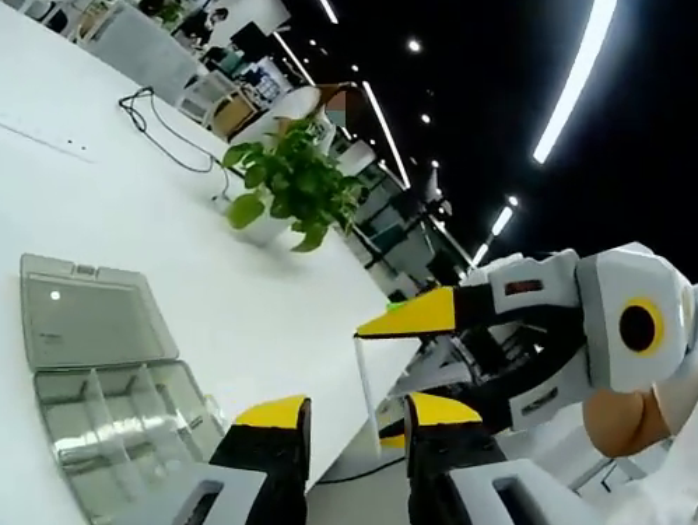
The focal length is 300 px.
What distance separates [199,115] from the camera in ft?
7.631

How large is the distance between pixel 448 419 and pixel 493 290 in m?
0.077

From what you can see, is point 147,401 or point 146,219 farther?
point 146,219

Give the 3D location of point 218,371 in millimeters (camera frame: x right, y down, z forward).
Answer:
(-166, 138, 331)

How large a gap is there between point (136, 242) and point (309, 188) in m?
0.381

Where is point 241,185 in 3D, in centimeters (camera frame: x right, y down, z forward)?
(-36.6, -26.2, 93.2)

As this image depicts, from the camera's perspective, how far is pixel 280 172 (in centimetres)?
62.0

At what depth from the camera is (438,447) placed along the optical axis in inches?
2.65

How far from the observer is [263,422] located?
0.083 metres

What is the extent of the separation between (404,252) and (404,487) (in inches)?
201.89

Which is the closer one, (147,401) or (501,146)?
(147,401)

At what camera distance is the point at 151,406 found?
0.212 metres

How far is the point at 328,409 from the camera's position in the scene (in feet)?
1.530

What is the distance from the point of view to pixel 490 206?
4.508 m

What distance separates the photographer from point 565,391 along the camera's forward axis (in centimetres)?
12.0

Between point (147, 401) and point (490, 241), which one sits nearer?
point (147, 401)

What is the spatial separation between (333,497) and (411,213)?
2.188 meters
